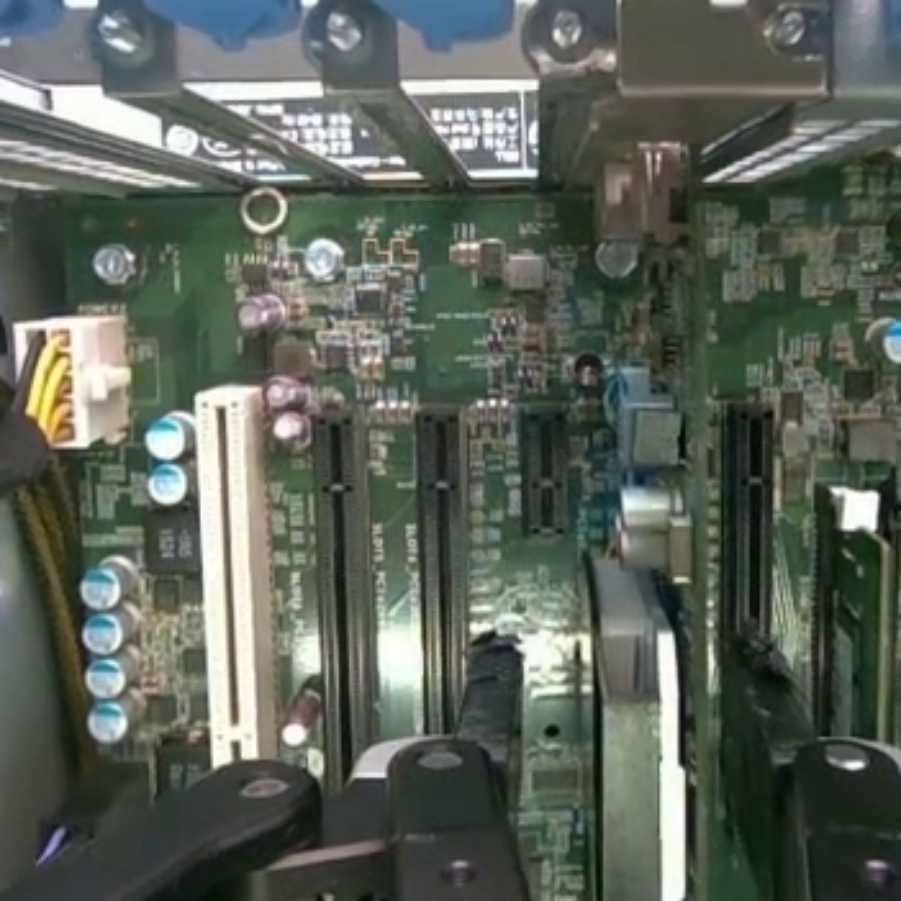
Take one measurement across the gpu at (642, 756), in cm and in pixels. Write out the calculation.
Real size ≈ 1.1 cm
Edges: (598, 758), (678, 755)
Size in the image = √((678 - 598)² + (758 - 755)²) = 80 px
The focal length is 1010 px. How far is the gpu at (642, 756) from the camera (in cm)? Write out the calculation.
Depth = focal length × real size / size in the image = 1010 × 1.1 / 80 = 13.9 cm
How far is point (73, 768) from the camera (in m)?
0.21
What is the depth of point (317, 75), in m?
0.10
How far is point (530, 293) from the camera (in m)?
0.20
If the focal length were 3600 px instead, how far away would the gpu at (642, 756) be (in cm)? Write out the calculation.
Depth = focal length × real size / size in the image = 3600 × 1.1 / 80 = 49.5 cm
